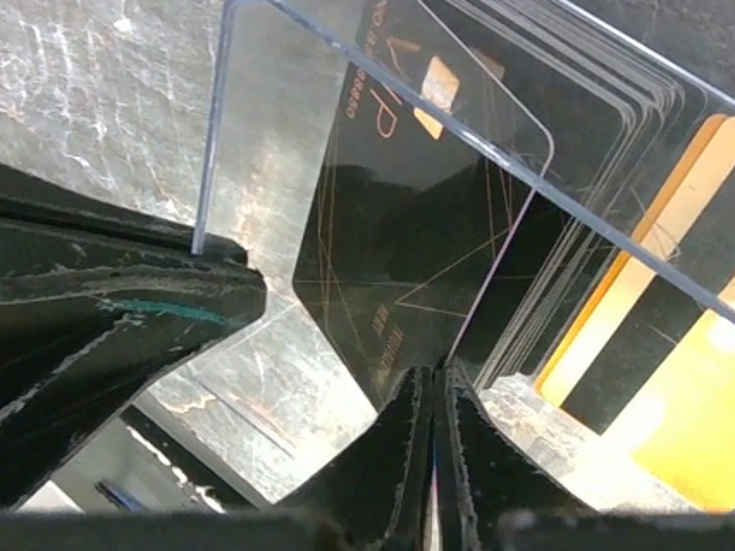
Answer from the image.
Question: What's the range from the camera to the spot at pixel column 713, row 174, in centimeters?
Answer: 13.7

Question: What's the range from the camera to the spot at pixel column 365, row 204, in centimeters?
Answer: 15.0

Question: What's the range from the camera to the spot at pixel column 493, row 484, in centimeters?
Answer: 8.3

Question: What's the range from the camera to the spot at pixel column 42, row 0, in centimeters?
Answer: 24.8

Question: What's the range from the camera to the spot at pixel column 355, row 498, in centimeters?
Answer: 8.1

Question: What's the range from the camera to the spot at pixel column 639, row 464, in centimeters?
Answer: 18.3

